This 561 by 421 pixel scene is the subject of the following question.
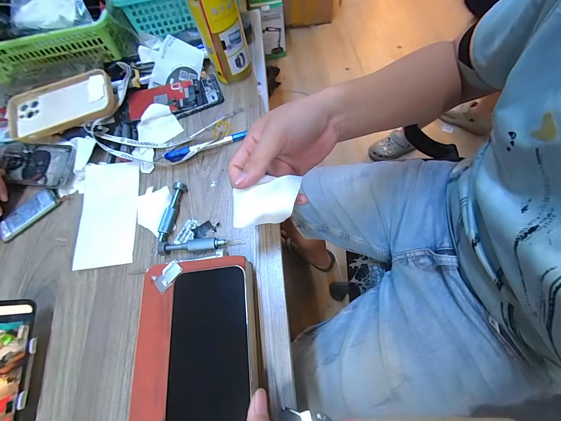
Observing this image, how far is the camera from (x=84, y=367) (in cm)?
29.2

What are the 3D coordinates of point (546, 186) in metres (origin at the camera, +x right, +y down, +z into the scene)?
(0.241, -0.022, 0.234)

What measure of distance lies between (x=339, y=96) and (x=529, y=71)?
165 mm

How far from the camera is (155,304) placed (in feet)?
0.889

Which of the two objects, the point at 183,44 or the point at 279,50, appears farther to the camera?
the point at 279,50

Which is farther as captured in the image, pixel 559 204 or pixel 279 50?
pixel 279 50

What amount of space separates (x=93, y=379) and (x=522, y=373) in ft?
1.764

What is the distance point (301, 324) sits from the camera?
0.918 meters

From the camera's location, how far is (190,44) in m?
0.449

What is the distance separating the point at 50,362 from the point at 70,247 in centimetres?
13.8

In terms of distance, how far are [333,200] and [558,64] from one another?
34.6 centimetres

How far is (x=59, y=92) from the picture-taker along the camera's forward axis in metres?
0.412

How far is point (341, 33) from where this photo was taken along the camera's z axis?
157.0 cm

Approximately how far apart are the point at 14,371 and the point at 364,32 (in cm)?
198.3

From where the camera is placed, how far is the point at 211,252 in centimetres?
32.3

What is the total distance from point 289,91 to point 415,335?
4.348 ft

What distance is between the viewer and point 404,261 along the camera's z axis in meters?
0.438

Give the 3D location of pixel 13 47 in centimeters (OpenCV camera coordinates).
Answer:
(-45.8, -28.0, 44.1)

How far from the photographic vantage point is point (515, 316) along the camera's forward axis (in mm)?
300

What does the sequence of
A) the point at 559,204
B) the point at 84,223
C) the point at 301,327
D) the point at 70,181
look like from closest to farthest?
the point at 559,204
the point at 84,223
the point at 70,181
the point at 301,327

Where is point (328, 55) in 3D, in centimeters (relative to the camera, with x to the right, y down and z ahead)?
(29.0, -94.4, 156.6)

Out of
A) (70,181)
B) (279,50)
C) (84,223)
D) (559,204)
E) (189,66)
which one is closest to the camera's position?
(559,204)

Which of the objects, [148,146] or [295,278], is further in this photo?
[295,278]
